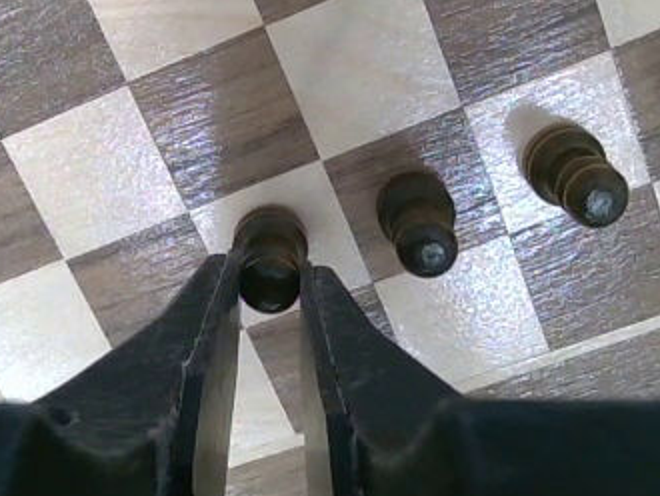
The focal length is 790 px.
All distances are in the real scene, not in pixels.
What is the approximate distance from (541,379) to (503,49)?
74mm

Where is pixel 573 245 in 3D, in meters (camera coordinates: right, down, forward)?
(0.051, -0.001, 0.168)

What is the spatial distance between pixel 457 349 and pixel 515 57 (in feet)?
0.213

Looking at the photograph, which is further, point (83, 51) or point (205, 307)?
point (83, 51)

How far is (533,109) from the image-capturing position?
0.516 feet

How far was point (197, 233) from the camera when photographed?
0.167 m

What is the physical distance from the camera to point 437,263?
5.54 inches

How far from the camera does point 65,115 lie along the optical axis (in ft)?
0.517

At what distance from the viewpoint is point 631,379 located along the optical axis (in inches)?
7.10

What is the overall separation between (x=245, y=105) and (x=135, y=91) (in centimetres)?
2.3

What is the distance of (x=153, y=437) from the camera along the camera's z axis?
6.7 cm

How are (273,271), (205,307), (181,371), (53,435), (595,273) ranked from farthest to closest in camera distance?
(595,273), (273,271), (205,307), (181,371), (53,435)

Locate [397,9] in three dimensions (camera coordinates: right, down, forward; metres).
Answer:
(0.013, -0.046, 0.150)

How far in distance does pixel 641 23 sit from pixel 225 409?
0.348 ft

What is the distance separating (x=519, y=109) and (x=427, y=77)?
0.020 m

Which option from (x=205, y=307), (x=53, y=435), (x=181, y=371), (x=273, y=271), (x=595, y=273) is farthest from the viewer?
(x=595, y=273)

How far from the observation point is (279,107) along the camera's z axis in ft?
0.515

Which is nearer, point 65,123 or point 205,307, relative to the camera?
point 205,307

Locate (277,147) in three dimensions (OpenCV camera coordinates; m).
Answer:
(-0.011, -0.021, 0.160)

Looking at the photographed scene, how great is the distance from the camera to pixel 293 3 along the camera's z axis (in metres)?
0.150

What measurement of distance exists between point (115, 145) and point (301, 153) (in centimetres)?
3.9

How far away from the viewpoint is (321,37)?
15.2 cm
